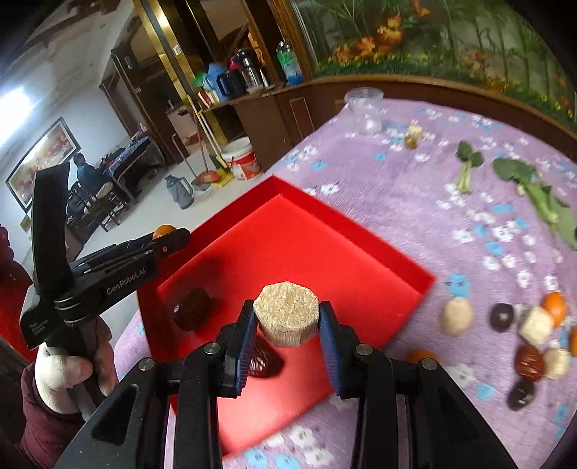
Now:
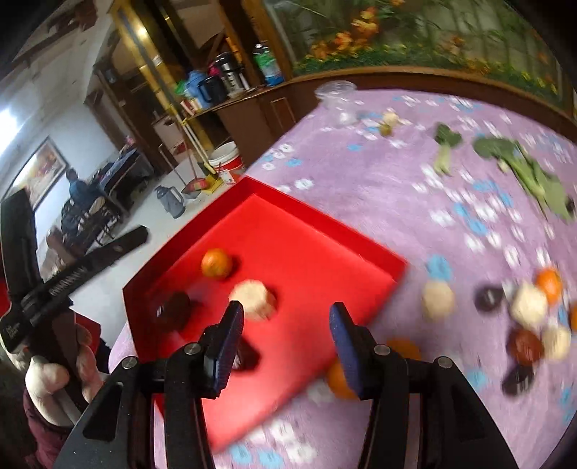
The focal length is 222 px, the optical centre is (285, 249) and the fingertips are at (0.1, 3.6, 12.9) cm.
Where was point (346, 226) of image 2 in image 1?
[373, 235]
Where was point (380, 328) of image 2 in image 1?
[403, 340]
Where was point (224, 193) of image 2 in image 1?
[249, 190]
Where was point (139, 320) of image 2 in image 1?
[153, 316]
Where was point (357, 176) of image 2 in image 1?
[382, 186]
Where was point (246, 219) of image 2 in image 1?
[271, 219]
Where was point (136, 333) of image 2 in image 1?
[149, 329]
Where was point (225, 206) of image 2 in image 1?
[249, 204]
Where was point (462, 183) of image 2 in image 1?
[481, 203]
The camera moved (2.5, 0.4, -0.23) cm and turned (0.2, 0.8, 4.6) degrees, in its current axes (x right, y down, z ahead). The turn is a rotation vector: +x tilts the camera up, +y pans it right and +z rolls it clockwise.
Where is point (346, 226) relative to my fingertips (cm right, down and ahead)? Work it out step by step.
Same point in image 1: (373, 235)
Lens distortion: too large to triangulate
Depth: about 19.0 cm
Right of the camera: about 5.4 cm
Down from the camera: about -2.0 cm
From the fingertips = (right, down, depth) - fingertips = (5.4, -2.0, 19.0) - (0.1, 3.6, 12.9) = (5.3, -5.6, 6.1) cm
Between the fingers? no
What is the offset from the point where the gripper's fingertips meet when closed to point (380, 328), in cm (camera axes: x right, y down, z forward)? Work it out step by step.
Same point in image 1: (403, 340)
Lens distortion: too large to triangulate
Depth: about 15.7 cm
Right of the camera: about 7.6 cm
Down from the camera: about 6.3 cm
From the fingertips = (right, down, depth) - fingertips = (7.6, 6.3, 15.7) - (0.1, 3.6, 12.9) = (7.5, 2.7, 2.8) cm
Between the fingers? no
